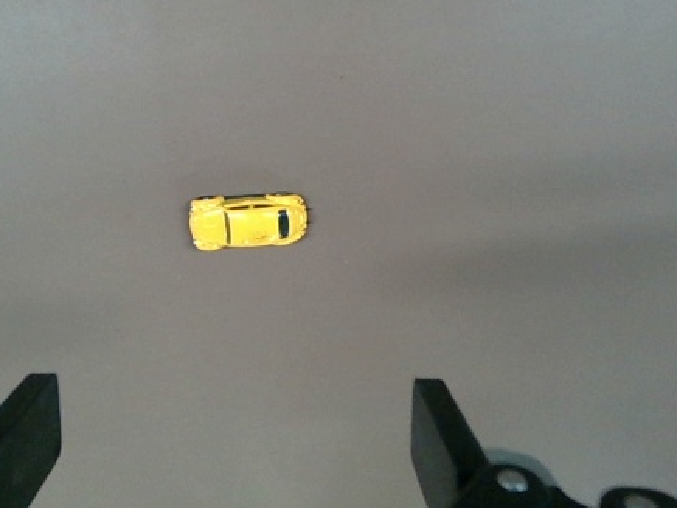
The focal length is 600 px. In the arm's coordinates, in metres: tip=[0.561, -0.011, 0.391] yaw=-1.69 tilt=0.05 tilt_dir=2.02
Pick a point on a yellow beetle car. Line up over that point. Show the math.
Yellow beetle car: at (222, 219)
Spot straight below the gripper: (281, 176)
Error right in the image ~ -0.051 m
Error up in the image ~ -0.032 m
Image right, in the arm's axes = (cos(yaw), sin(yaw)) = (cos(-1.69), sin(-1.69)) = (-0.119, -0.993)
Image up, in the arm's axes = (-sin(yaw), cos(yaw)) = (0.993, -0.119)
Move = error right * image right + error up * image up = -0.051 * (-0.119, -0.993) + (-0.032) * (0.993, -0.119) = (-0.026, 0.054) m
Target = tip + move = (0.561, -0.011) + (-0.026, 0.054) = (0.535, 0.043) m
Length of the move = sqrt((-0.026)**2 + 0.054**2) = 0.060 m
Lined up already (within 0.02 m)? 0.060 >= 0.02, so no
